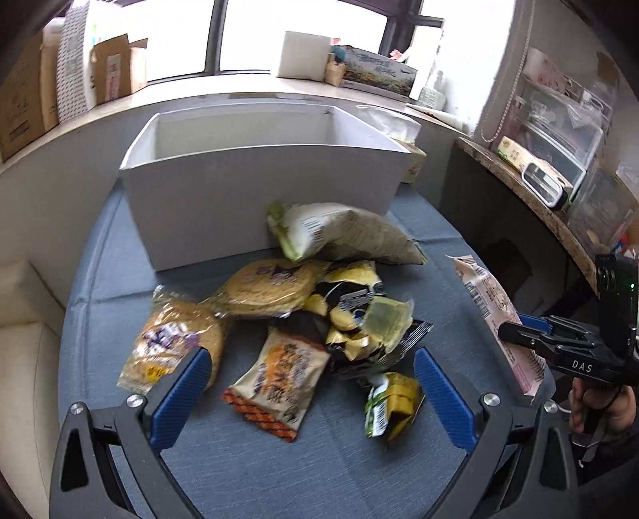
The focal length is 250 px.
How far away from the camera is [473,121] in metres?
0.529

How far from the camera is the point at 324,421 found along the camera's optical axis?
16.3 cm

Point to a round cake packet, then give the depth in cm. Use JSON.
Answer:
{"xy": [271, 287], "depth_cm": 18.6}

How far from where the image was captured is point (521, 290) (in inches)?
37.05

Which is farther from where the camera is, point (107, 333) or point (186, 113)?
point (186, 113)

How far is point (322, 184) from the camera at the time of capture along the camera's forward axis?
0.225m

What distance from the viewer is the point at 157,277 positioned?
21.5cm

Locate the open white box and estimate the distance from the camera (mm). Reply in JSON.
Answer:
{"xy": [255, 192], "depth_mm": 203}

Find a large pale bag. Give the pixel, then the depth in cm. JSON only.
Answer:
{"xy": [351, 235], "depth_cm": 22.1}

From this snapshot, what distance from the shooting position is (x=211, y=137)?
305 mm

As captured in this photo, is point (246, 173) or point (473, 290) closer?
point (246, 173)

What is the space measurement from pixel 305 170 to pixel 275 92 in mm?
290

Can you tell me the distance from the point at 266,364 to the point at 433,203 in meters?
0.784

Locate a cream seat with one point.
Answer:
(24,359)

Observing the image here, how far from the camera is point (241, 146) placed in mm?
338

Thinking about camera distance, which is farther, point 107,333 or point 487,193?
point 487,193

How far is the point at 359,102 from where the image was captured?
0.411 meters

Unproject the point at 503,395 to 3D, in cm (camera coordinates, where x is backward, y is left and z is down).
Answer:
(-18.9, -20.9, 13.2)

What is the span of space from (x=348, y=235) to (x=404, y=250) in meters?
0.081

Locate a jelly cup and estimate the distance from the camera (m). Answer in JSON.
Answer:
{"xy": [367, 323], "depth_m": 0.183}

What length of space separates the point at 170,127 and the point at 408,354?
1.381 feet

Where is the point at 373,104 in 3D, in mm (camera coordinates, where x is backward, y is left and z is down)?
(-428, -126, -376)

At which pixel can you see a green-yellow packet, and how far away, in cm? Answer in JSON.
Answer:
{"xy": [393, 403], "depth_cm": 14.4}
